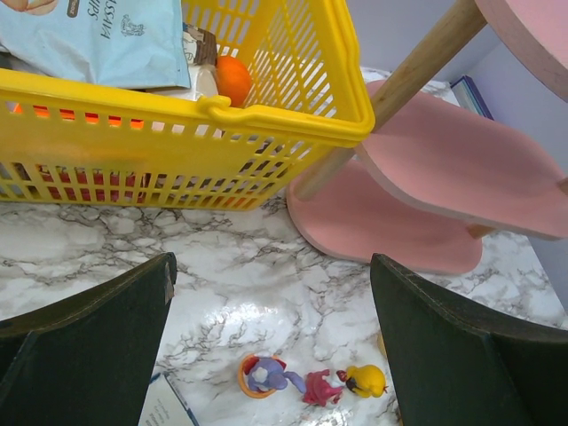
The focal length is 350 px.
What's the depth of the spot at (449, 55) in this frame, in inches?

11.3

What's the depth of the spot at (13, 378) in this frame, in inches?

2.4

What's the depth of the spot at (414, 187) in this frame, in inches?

14.7

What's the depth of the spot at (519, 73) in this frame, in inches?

31.8

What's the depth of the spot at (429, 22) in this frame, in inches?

28.4

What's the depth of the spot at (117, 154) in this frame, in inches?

12.1

